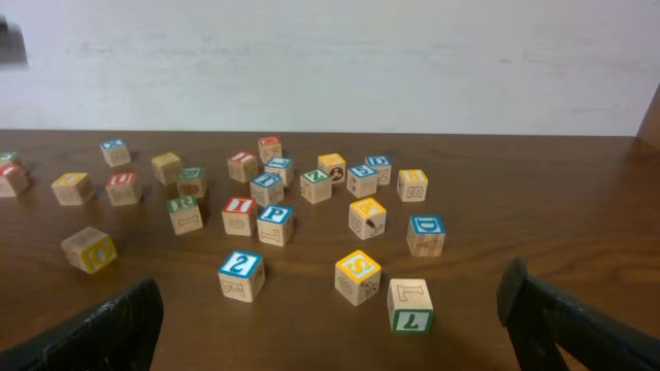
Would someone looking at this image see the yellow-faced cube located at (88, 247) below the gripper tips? no
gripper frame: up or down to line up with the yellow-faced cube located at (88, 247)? down
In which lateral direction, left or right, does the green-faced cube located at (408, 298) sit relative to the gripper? right
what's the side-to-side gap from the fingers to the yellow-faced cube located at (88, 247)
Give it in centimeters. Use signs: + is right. -22.3
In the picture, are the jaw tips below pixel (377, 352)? no
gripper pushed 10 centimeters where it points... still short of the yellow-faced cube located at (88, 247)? yes
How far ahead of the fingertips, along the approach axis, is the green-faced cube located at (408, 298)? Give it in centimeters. 12.8
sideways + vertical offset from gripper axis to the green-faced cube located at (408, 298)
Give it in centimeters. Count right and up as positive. 6.3, -11.7
